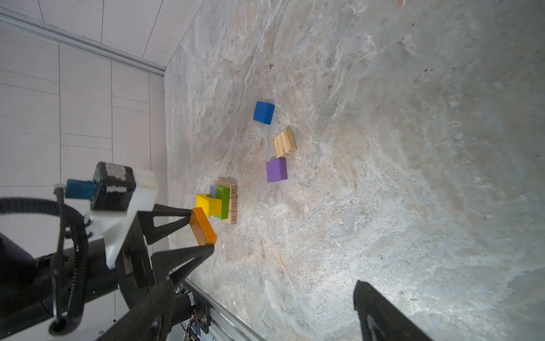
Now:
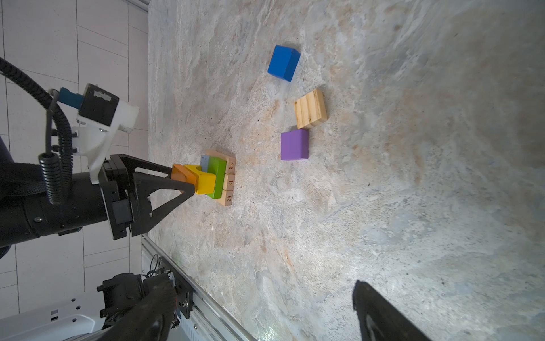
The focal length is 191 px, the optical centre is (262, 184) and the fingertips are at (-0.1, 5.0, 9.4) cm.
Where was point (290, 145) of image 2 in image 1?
[273, 171]
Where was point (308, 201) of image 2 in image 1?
[291, 211]
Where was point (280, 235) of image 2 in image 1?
[274, 242]
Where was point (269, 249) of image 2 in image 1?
[267, 256]
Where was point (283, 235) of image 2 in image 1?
[276, 242]
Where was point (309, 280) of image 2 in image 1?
[298, 275]
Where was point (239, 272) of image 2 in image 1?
[246, 281]
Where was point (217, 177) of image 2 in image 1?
[223, 201]
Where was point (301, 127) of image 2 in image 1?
[279, 157]
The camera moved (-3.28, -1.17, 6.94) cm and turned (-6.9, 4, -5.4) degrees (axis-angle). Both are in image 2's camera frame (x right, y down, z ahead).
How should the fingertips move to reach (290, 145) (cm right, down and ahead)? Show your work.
Same point in image 1: (273, 171)
Lens distortion: small
Corrected for the turn = (273, 171) rotated by (6.9, -4, 5.4) degrees = (262, 148)
Shift in x = 262 - 290 = -28 px
Pixels from centre = 262 - 262 = 0 px
Depth = (focal length * move right - pixels from centre * move ahead) / shift = (191 * (-3.28) - 0 * 6.94) / (-28) = (-626.48 - 0) / (-28) = -626.48 / (-28) = 22.4 cm
Right of the camera ≈ 3.3 cm
Down from the camera ≈ -4.2 cm
Offset = (right, down, depth) - fingertips = (3.3, -4.2, 22.4) - (-0.1, 5.0, 9.4) = (3.4, -9.2, 13.0) cm
Between the fingers? no
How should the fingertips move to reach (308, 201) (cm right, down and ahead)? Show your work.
Same point in image 1: (291, 211)
Lens distortion: small
Corrected for the turn = (291, 211) rotated by (6.9, -4, 5.4) degrees = (276, 190)
Shift in x = 276 - 308 = -32 px
Pixels from centre = 276 - 262 = 14 px
Depth = (focal length * move right - pixels from centre * move ahead) / shift = (191 * (-3.28) - 14 * 6.94) / (-32) = (-626.48 - 97.16) / (-32) = -723.64 / (-32) = 22.6 cm
Right of the camera = (x - centre x) * depth / focal length = (308 - 262) * 22.6 / 191 = 5.4 cm
Down from the camera = (y - centre y) * depth / focal length = (201 - 184) * 22.6 / 191 = 2.0 cm
Offset = (right, down, depth) - fingertips = (5.4, 2.0, 22.6) - (-0.1, 5.0, 9.4) = (5.5, -3.0, 13.2) cm
Between the fingers? no
